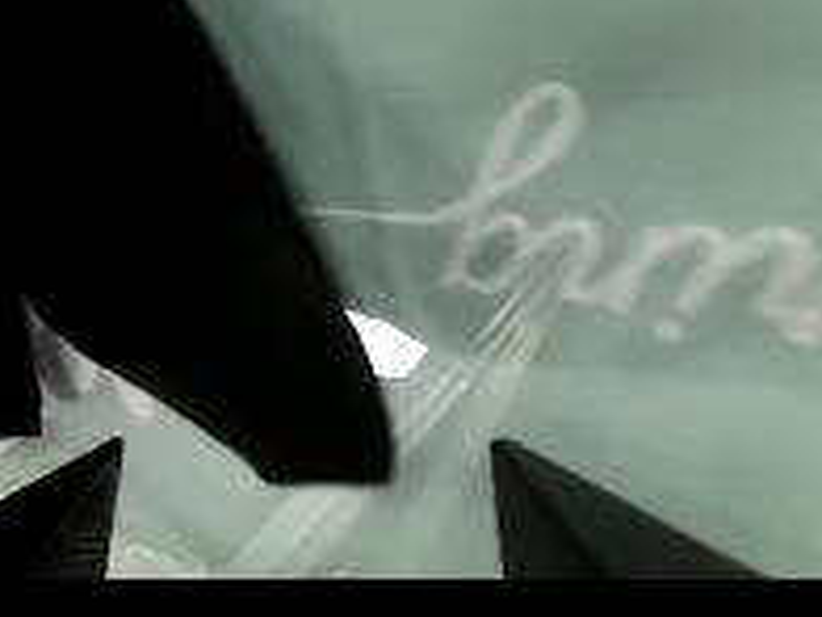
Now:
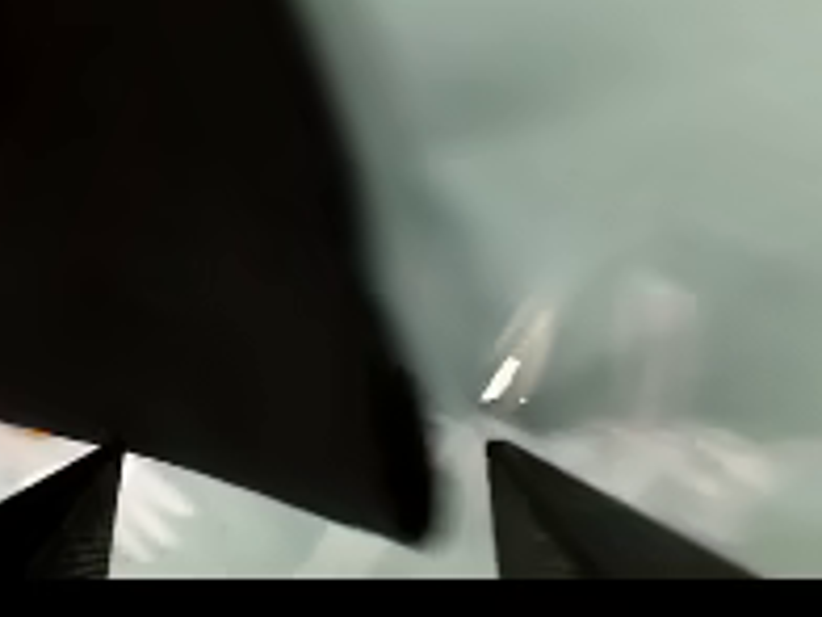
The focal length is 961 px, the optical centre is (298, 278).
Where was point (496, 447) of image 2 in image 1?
on the gripper
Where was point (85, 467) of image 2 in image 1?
on the gripper
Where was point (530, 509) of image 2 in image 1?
on the gripper
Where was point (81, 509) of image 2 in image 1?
on the gripper
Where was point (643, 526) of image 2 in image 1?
on the gripper
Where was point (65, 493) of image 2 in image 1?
on the gripper
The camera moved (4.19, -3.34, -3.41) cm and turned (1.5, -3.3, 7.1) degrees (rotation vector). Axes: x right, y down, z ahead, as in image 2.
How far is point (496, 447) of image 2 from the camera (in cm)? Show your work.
Match in image 1: it moves with the camera, so can't triangulate
Estimated depth ≈ 18.1 cm
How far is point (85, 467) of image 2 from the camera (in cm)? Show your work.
Match in image 1: it moves with the camera, so can't triangulate
Estimated depth ≈ 17.5 cm
